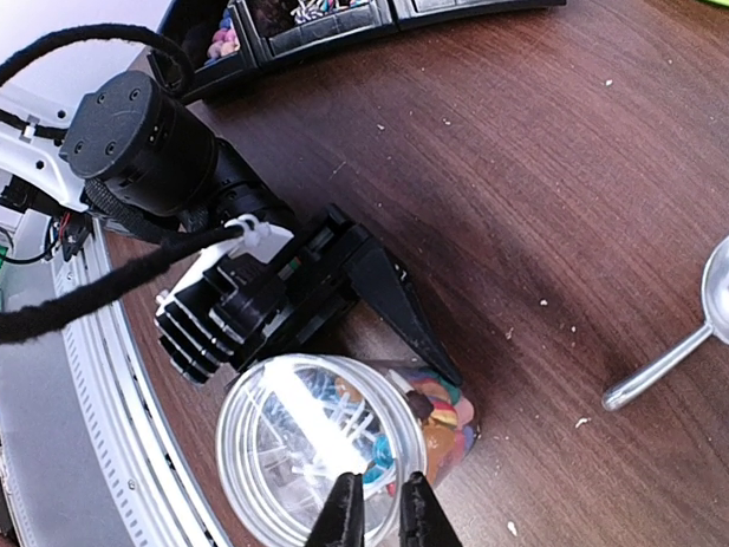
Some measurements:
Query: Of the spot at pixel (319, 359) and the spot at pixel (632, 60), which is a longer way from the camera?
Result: The spot at pixel (632, 60) is further.
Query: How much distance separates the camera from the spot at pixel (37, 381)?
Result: About 42 centimetres from the camera.
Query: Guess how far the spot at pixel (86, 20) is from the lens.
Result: I'd estimate 44 centimetres.
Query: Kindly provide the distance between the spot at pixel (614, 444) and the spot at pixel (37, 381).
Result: roughly 65 centimetres
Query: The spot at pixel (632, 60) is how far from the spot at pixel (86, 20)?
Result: roughly 71 centimetres
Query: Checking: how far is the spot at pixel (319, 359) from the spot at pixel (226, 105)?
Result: Looks like 33 centimetres.
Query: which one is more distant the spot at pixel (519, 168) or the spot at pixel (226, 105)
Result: The spot at pixel (226, 105) is the more distant one.
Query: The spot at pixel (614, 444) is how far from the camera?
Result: The depth is 16 centimetres.
